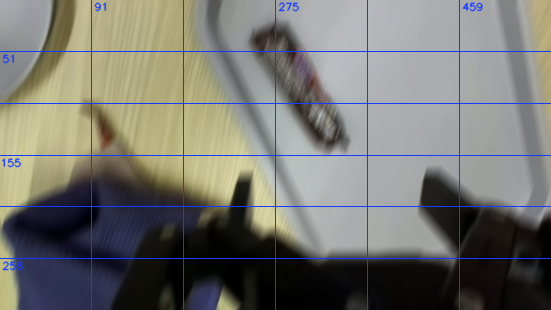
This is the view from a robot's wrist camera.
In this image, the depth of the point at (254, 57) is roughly 30 cm.
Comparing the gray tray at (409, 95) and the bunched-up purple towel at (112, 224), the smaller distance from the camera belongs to the bunched-up purple towel.
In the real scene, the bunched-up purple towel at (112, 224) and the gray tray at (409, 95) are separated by 31 cm, point to point.
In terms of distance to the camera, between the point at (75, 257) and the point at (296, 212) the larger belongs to the point at (296, 212).
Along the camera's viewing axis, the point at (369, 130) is 34 cm out.
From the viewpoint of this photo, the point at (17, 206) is 32 cm away.
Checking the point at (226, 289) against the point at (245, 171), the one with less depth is the point at (226, 289).
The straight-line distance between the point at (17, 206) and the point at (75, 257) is 12 cm.
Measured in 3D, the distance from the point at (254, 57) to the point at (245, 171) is 12 cm.
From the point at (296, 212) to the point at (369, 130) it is 12 cm.
